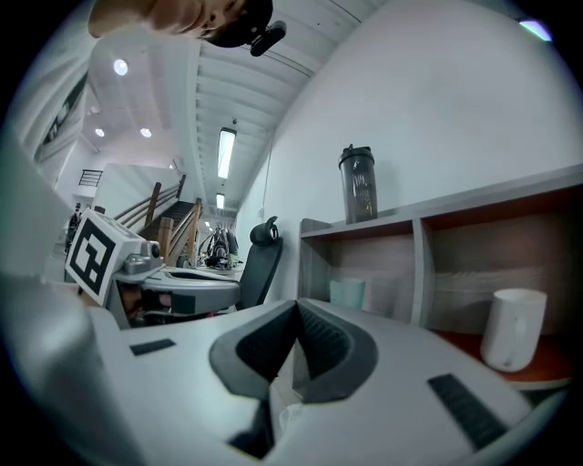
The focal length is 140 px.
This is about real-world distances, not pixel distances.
Point (198,180) and point (234,253): distance? Reply in plain English. approx 2.42 m
Say the depth of point (198,180). Reply in plain English. 2.62 m from the camera.
Given point (256,124) and point (234,253), return the one farther from the camera. Reply in plain English. The farther one is point (256,124).
What's the length of the vector from point (256,124) to point (244,150)? Reply in plain English. Approximately 0.61 m.
Give me the depth of point (321,292). Reply in plain English. Around 0.42 m.
